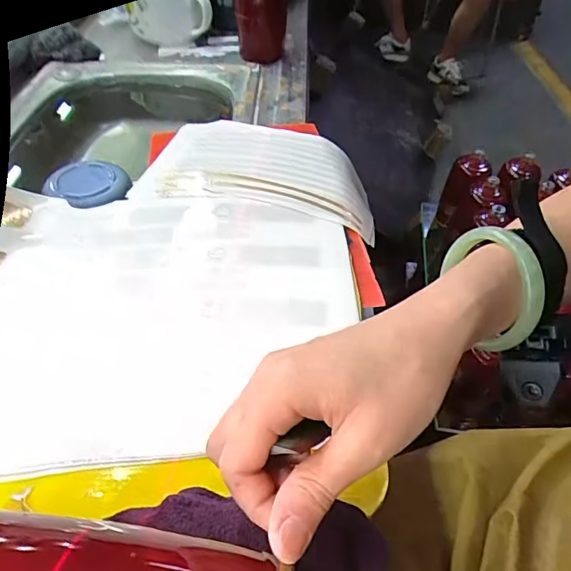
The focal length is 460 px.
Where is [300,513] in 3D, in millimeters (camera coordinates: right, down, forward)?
(6, 93, 187)

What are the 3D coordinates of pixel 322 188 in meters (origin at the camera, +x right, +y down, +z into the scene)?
(0.040, -0.106, 0.499)

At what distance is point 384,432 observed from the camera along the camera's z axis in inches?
7.68

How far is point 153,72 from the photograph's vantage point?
2.437 feet

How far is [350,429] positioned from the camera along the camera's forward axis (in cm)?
19.5

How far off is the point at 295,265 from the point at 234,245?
63 mm

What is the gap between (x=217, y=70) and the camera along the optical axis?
2.406ft

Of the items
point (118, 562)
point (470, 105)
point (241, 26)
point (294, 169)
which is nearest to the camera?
point (118, 562)

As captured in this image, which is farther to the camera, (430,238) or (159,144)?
(430,238)

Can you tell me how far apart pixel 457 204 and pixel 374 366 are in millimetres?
873

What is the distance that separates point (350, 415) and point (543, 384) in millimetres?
137

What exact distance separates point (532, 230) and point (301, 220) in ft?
0.761

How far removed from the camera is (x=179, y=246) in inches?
17.37

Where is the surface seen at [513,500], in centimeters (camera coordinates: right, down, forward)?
(17.3, 16.3, 34.6)

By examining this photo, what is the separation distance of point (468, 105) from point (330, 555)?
8.709 feet

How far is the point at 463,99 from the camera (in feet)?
8.109

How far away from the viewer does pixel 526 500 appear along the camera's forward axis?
0.346 metres

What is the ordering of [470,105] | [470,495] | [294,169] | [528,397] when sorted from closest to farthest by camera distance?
[528,397]
[470,495]
[294,169]
[470,105]

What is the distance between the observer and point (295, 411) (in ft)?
0.659

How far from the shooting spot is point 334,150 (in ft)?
1.828

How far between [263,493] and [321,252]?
0.272 m

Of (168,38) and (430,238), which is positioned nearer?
(168,38)

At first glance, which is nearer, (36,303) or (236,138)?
(36,303)
